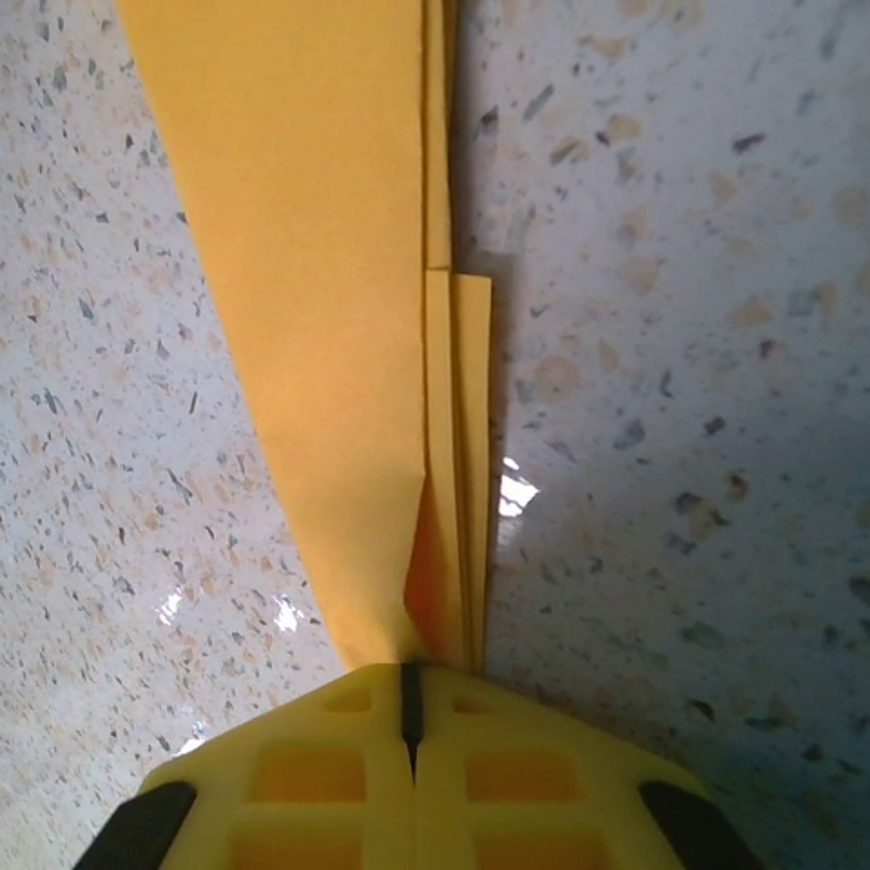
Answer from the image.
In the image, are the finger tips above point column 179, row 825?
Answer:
Yes.
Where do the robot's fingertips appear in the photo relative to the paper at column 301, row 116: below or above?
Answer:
The robot's fingertips appear below the paper at column 301, row 116 in the photo.
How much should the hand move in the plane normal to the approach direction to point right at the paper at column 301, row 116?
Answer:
Shift 13 millimetres to the left and 70 millimetres up.
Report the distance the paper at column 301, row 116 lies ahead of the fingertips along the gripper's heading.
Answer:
14 millimetres forward.
